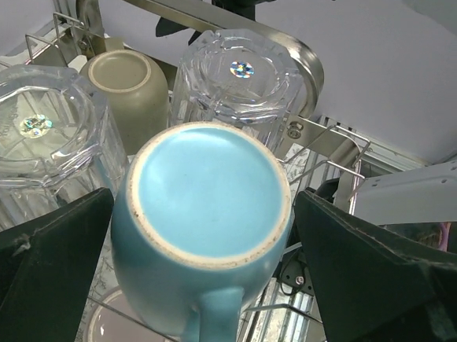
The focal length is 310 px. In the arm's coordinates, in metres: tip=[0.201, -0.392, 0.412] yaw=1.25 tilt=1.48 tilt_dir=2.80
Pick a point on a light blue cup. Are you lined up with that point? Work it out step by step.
Light blue cup: at (200, 226)
Where the gripper would land if lowered vertically: (199, 195)
Gap right in the picture ≈ -0.004 m
Gap up in the picture ≈ -0.030 m
Picture right, in the arm's axes = (cos(yaw), sin(yaw)) = (cos(1.25), sin(1.25)) = (0.315, 0.949)
Picture up, in the arm's axes = (-sin(yaw), cos(yaw)) = (-0.949, 0.315)
Move = gap right × picture right + gap up × picture up = -0.004 × (0.315, 0.949) + (-0.030) × (-0.949, 0.315) = (0.027, -0.013) m
Target = tip + move = (0.201, -0.392) + (0.027, -0.013) = (0.228, -0.405) m
Length of the move = √(0.027² + (-0.013)²) = 0.030 m
Lined up (within 0.02 m)? 0.030 ≥ 0.02, so no
